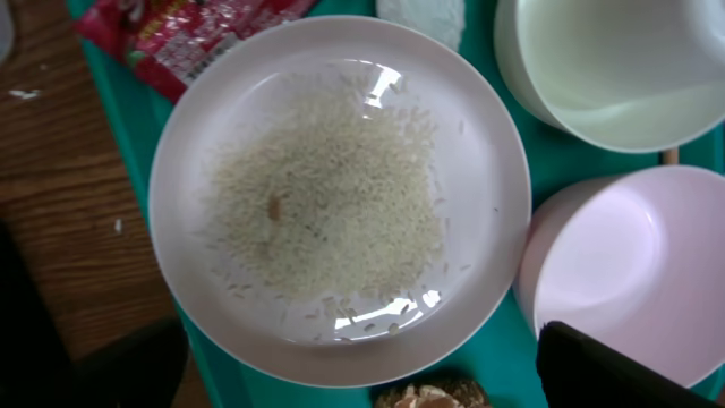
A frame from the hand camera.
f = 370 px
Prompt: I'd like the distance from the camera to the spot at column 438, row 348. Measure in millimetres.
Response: 202 millimetres.

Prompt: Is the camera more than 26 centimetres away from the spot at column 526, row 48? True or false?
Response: False.

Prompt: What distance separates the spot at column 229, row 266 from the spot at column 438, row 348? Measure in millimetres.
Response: 122 millimetres.

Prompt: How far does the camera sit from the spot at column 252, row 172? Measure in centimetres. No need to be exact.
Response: 18 centimetres.

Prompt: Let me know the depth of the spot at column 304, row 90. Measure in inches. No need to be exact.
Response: 7 inches.

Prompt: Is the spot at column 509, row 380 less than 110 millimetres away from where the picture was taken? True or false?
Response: False.

